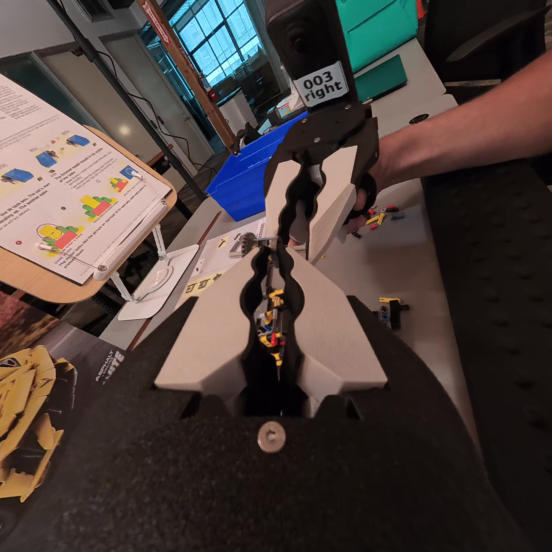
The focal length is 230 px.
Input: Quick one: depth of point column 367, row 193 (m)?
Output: 0.206 metres, roughly.
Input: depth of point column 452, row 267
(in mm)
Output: About 220 millimetres.
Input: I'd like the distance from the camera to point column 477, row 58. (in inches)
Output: About 32.1 inches from the camera.
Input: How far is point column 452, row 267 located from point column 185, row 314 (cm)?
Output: About 24.3 centimetres, straight-line.
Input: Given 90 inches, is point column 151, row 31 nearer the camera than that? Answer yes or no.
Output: No.
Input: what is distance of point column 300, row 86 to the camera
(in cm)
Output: 19.4 centimetres or so.
